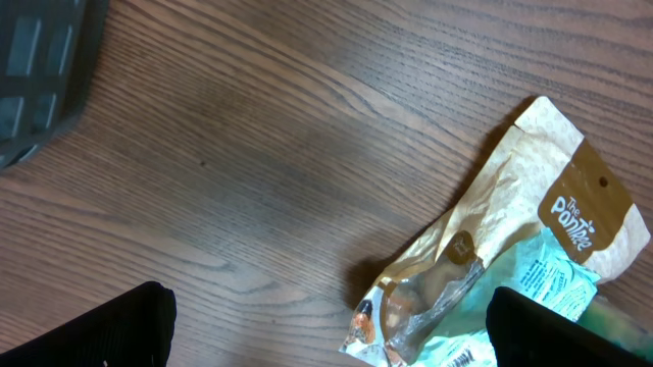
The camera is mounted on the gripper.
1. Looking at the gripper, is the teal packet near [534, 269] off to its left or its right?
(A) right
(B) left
(A) right
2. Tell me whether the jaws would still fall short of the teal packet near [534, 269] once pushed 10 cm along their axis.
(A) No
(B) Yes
(A) No
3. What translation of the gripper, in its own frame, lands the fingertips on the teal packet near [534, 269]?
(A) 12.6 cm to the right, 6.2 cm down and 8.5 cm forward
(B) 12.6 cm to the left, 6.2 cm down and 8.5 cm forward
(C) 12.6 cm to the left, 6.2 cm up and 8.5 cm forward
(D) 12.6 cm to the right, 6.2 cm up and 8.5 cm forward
(A) 12.6 cm to the right, 6.2 cm down and 8.5 cm forward
